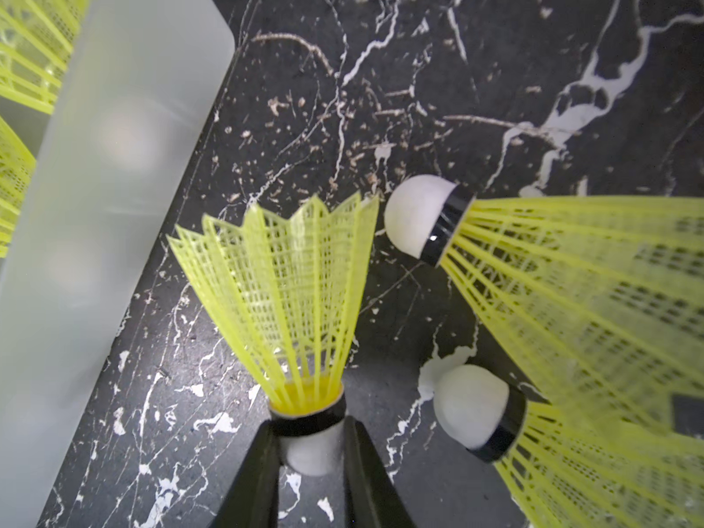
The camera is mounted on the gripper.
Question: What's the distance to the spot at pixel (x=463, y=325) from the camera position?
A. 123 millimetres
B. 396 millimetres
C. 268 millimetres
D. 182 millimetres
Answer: A. 123 millimetres

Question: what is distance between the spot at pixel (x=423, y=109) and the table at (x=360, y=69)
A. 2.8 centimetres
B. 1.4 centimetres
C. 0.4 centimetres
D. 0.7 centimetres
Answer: A. 2.8 centimetres

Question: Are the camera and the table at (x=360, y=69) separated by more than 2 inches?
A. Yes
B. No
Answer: A. Yes

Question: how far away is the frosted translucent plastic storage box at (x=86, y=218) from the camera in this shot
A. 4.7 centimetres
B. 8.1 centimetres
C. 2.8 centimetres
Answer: B. 8.1 centimetres

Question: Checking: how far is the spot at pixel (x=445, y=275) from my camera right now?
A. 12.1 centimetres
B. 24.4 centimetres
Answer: A. 12.1 centimetres

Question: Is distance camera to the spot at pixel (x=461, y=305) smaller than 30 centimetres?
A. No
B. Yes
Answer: B. Yes

